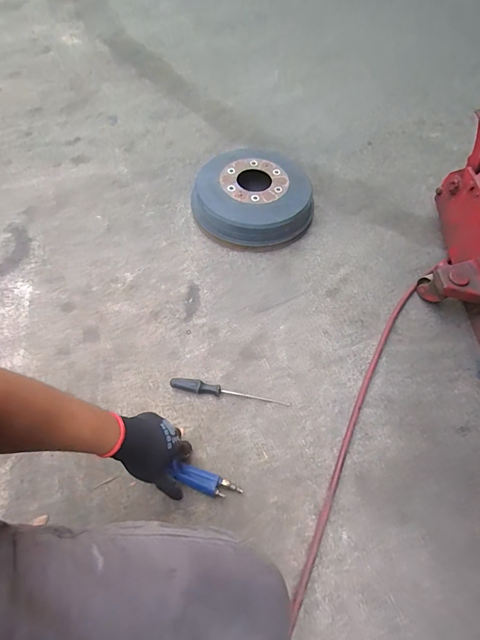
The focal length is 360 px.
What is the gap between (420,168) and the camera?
3.665 feet

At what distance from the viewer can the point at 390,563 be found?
57.7cm

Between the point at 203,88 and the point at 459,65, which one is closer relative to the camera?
the point at 203,88

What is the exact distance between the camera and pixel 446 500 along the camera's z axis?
63.0 centimetres

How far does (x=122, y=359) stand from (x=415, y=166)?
3.388 feet

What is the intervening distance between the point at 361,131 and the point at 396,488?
3.567 ft

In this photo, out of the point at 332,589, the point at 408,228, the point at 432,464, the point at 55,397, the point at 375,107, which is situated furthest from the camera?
the point at 375,107

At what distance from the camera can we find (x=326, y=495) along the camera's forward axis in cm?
62.5

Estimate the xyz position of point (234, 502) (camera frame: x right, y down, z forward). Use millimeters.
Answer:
(-9, 322, 615)

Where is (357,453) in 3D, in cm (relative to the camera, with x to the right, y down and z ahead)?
(22.2, 25.4, 66.7)

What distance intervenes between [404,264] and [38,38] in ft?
5.88

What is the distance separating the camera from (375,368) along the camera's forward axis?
76.2 centimetres

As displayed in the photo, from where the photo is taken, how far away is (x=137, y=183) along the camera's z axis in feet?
3.48

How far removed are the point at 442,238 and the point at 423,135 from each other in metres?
0.44

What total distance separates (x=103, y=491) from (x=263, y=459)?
292 millimetres

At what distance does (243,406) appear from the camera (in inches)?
28.05

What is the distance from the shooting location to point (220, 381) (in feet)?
2.42

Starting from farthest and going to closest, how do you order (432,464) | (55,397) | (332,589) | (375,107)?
(375,107) > (432,464) > (332,589) > (55,397)

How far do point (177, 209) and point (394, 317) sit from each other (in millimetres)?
636

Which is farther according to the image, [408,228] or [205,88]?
[205,88]

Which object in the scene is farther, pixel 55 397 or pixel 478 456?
pixel 478 456

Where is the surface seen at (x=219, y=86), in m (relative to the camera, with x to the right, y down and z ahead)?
(-0.073, -0.838, 1.313)

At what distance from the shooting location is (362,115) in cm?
124.9
